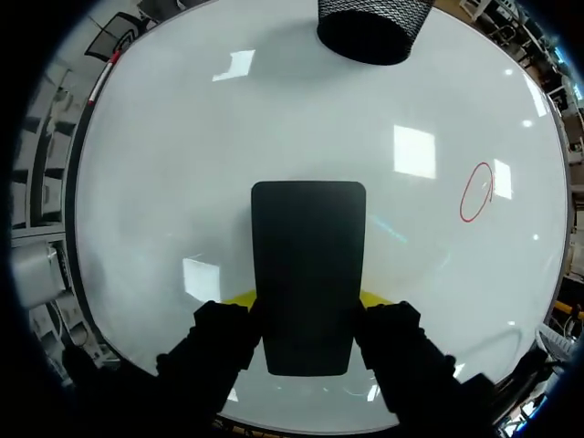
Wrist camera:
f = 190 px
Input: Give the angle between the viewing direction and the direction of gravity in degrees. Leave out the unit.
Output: 9
